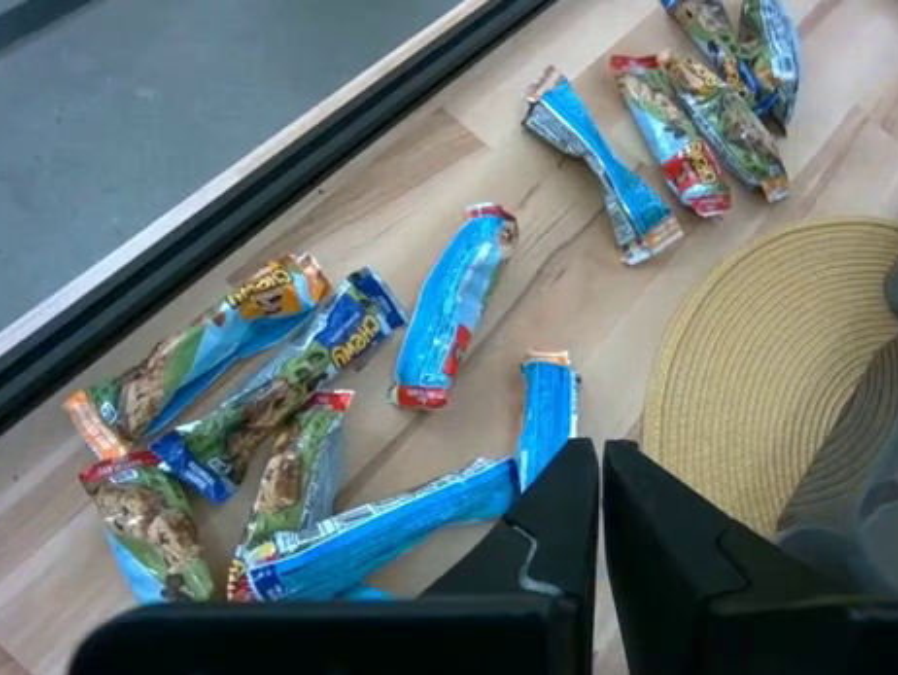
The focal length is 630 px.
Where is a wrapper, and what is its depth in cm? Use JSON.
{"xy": [129, 407], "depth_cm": 28.3}
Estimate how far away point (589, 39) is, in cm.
44.7
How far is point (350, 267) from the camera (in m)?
0.353
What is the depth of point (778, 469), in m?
0.365
